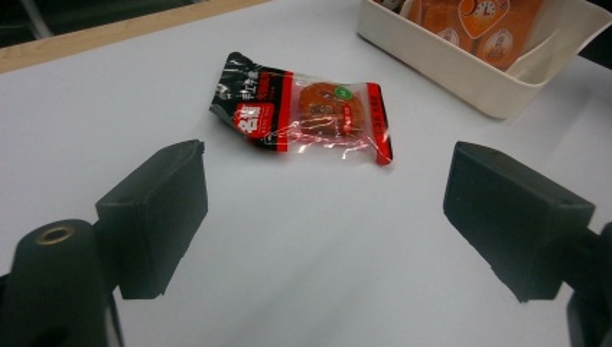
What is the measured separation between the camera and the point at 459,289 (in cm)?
20.6

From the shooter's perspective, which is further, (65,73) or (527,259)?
(65,73)

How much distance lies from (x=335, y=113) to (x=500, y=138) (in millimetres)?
178

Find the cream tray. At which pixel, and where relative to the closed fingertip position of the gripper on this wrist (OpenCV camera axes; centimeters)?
(468, 71), offset (16.2, -10.0, 21.1)

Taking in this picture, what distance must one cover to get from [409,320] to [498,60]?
328mm

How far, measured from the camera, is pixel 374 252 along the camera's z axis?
214 millimetres

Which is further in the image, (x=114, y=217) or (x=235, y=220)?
(x=235, y=220)

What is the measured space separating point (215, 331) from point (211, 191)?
0.309 feet

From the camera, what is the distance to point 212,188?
0.228 m

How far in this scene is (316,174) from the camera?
25.1 centimetres

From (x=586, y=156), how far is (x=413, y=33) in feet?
0.714

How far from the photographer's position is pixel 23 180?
21.0cm

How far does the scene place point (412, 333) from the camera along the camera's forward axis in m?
0.184

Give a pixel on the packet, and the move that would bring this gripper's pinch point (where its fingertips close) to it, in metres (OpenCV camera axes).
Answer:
[306, 112], offset (-0.004, -0.048, 0.162)

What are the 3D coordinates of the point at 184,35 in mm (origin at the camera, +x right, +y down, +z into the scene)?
(-136, -155, 348)

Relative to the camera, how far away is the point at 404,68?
37.1 cm

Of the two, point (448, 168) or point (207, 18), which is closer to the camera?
point (448, 168)

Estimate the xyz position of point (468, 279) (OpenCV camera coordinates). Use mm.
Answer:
(110, 72, 212)

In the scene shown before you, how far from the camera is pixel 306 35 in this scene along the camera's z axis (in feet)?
1.273
